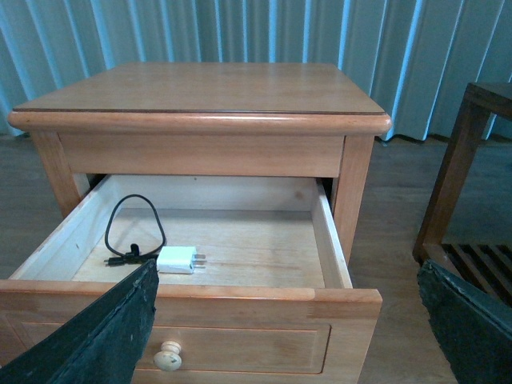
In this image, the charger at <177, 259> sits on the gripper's left.
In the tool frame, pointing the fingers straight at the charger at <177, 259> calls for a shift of 11.2 cm left and 20.9 cm down.
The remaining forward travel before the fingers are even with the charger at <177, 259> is 24.0 cm.
